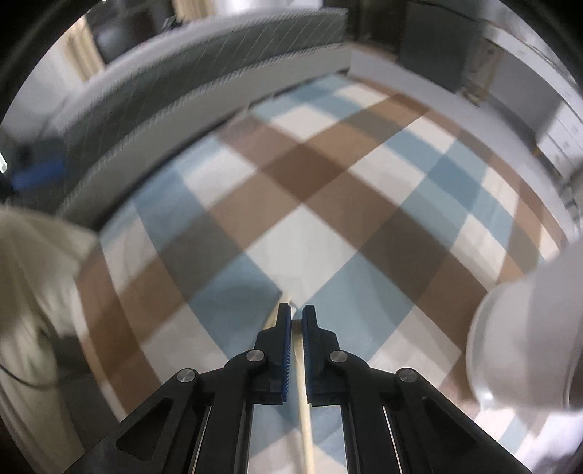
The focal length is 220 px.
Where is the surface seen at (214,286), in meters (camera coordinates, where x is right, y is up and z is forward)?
(-0.064, -0.026, 0.166)

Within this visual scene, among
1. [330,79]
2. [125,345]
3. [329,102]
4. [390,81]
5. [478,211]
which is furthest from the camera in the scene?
[390,81]

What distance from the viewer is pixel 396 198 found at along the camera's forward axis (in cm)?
19.1

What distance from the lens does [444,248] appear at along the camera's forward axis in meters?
0.169

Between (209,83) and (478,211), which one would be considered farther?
(209,83)

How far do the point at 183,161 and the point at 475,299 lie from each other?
33.6 centimetres

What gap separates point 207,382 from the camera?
67mm

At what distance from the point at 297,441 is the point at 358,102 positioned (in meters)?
0.388

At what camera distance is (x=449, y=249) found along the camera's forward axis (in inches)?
6.63

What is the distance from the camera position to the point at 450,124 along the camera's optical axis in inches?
9.82

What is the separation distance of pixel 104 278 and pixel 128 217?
7.4 centimetres

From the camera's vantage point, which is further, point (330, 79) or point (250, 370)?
point (330, 79)

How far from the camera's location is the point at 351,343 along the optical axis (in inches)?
5.70

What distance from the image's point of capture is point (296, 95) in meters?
0.272

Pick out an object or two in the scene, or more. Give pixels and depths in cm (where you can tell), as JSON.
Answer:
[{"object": "pale wooden chopstick", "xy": [304, 419], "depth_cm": 12.4}, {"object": "checked cloth", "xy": [310, 226], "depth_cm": 18.3}, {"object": "white holder", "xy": [525, 343]}]

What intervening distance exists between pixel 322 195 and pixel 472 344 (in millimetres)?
179

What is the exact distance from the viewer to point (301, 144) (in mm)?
224

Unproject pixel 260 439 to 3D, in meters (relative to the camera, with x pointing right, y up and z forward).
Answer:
(-0.026, -0.132, 0.118)
